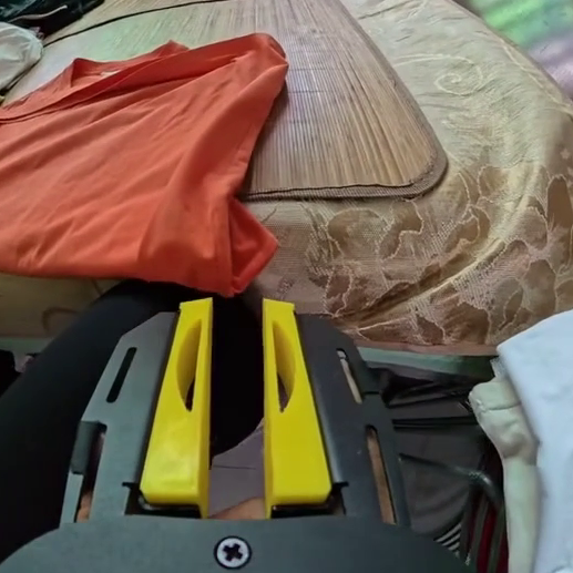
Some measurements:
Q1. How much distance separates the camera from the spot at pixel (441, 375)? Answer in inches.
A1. 13.2 inches

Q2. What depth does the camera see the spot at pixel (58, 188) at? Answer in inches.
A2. 11.0 inches

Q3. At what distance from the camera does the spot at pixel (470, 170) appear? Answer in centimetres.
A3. 28.2 centimetres

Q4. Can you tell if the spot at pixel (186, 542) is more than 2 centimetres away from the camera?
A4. Yes

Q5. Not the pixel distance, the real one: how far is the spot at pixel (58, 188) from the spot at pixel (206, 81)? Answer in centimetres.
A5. 22.9 centimetres

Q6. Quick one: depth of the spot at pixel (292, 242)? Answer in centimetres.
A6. 26.6 centimetres

